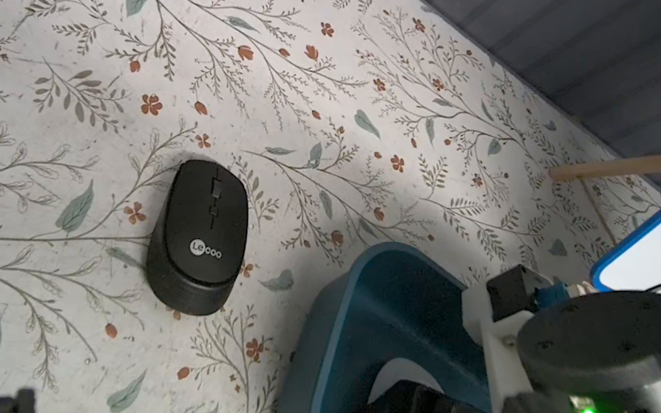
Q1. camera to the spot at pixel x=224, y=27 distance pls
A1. 40.5 cm

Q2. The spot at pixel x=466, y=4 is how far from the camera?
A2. 64.0 cm

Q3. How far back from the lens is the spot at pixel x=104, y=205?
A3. 30.0 cm

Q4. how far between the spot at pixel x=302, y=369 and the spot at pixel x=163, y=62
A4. 22.8 cm

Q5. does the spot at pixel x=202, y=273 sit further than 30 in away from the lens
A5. no

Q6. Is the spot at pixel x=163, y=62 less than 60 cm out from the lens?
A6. yes

